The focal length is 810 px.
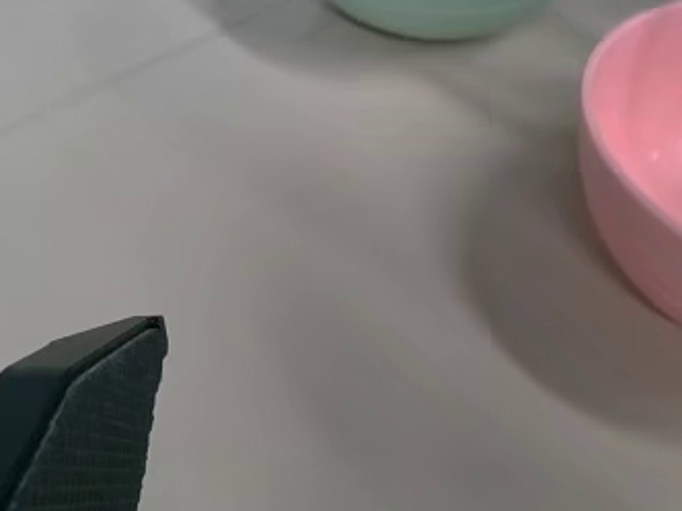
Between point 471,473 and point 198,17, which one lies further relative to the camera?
point 198,17

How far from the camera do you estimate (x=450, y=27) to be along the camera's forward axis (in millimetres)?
310

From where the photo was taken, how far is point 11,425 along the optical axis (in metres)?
0.069

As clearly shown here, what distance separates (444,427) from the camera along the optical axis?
0.208m

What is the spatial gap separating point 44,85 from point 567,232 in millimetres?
201

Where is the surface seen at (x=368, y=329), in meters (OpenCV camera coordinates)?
(0.008, 0.021, 0.231)

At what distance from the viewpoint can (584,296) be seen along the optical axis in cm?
23.6

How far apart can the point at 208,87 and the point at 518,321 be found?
0.151 meters

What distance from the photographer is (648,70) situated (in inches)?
10.22

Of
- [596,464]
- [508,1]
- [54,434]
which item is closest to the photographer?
[54,434]

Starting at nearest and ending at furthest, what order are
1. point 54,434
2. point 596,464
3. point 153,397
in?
point 54,434, point 153,397, point 596,464

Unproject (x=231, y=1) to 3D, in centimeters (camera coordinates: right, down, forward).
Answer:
(-4.6, -10.7, 34.4)

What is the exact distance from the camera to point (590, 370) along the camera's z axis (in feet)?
0.715

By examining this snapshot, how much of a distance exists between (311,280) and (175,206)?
55mm

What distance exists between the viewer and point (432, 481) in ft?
0.651

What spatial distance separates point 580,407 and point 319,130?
135mm

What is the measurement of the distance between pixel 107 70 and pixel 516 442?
0.211 metres

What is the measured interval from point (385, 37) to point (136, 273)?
14.4 centimetres

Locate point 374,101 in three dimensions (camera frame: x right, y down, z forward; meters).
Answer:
(0.012, -0.056, 0.298)

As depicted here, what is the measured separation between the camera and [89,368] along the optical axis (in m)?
0.079

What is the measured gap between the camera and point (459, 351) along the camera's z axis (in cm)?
22.4

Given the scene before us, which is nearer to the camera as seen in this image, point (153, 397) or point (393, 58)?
point (153, 397)

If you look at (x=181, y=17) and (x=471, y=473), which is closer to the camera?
(x=471, y=473)
